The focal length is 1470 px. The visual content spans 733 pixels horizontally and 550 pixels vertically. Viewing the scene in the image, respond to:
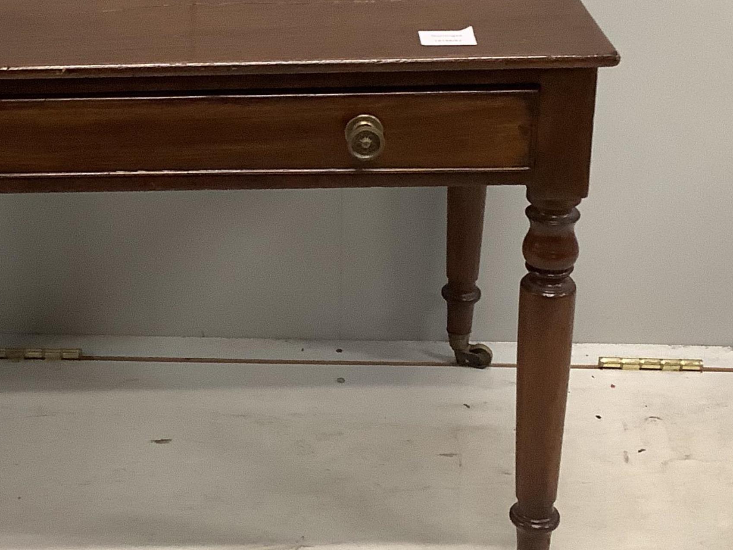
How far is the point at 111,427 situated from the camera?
2.14m

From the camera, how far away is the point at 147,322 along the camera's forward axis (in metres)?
2.32

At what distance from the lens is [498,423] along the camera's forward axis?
85.8 inches

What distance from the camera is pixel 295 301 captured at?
2.32m

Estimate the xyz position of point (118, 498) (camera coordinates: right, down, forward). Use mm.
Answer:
(-337, 304, 1993)

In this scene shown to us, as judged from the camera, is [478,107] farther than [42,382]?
No

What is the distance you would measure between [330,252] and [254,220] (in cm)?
13

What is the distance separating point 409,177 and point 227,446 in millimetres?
668

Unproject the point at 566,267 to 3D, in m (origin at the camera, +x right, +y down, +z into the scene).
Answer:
(0.22, -0.01, 1.66)

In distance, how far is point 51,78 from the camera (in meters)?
1.49

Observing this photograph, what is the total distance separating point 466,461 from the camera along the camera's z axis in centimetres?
210

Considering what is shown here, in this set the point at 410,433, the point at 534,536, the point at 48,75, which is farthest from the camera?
the point at 410,433

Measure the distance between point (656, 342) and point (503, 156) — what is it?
0.88 m

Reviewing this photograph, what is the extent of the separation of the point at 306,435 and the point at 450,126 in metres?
0.71

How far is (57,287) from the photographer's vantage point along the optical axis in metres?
2.29

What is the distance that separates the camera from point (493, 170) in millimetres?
1598

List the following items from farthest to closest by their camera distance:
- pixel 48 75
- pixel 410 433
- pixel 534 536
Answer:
pixel 410 433 > pixel 534 536 > pixel 48 75

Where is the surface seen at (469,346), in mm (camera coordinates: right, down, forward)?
(156, 109, 2302)

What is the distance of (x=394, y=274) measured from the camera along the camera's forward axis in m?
2.31

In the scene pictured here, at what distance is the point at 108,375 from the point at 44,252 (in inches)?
8.5

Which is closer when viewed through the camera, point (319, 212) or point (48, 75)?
point (48, 75)

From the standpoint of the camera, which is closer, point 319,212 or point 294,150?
point 294,150

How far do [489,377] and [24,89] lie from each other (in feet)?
3.31
